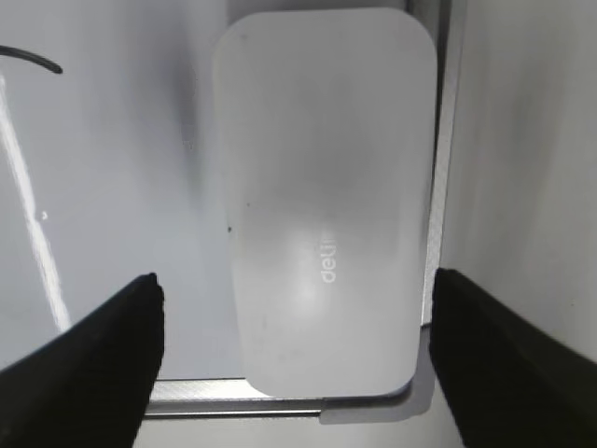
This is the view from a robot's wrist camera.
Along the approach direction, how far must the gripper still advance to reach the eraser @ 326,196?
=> roughly 0.9 inches
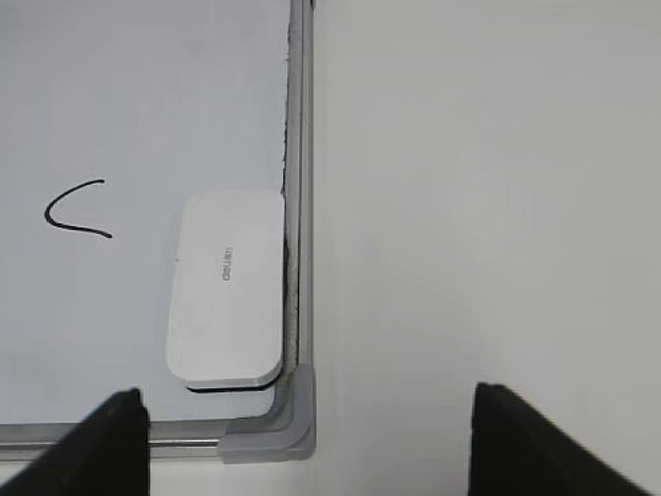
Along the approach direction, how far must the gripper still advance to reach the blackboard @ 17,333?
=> roughly 9.9 inches
